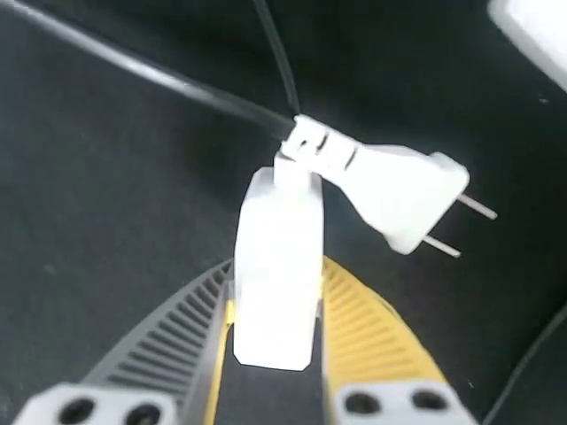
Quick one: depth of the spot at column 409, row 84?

Close to 4.4 in.

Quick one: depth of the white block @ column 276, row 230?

Close to 3.9 in.

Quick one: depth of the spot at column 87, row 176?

Close to 4.8 in.

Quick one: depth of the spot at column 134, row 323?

Close to 6.0 in.

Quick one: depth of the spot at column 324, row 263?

Close to 4.7 in.

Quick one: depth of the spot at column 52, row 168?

Close to 4.7 in.

